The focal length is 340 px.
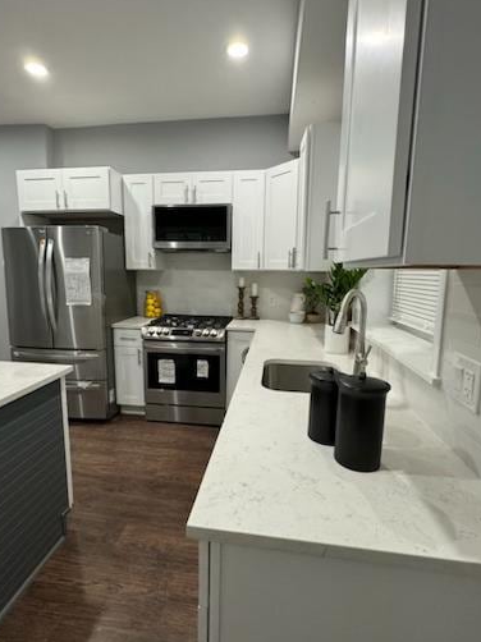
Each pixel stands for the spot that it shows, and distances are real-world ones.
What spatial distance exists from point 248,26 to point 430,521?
2513mm

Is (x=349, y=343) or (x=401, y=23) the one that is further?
(x=349, y=343)

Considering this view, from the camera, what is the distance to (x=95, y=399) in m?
3.02

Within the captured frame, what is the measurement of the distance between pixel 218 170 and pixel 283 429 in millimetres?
2836

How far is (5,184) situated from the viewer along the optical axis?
11.0 ft

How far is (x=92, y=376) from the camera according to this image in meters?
2.98

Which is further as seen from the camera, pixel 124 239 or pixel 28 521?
pixel 124 239

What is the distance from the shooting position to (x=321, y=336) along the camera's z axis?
2690 mm

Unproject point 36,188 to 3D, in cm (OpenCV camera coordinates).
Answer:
(-193, -125, 310)

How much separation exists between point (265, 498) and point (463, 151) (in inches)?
29.7

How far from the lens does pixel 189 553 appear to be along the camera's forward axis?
171 centimetres

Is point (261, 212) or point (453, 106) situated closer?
point (453, 106)

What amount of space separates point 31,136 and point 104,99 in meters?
1.06

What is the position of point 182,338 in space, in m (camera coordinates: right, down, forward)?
(-0.52, 0.15, 2.95)

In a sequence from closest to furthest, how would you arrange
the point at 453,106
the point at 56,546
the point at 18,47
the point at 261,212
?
the point at 453,106 < the point at 56,546 < the point at 18,47 < the point at 261,212

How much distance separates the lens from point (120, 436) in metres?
2.85

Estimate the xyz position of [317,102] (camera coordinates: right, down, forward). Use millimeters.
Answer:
(480, -1368, 2124)

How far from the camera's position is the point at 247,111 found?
122 inches

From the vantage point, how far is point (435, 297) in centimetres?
137

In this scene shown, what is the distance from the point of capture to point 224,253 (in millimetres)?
3419

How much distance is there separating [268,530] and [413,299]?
50.8 inches

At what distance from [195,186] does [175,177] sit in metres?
0.20

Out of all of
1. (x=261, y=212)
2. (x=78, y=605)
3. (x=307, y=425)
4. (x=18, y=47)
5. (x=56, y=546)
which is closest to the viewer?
(x=307, y=425)
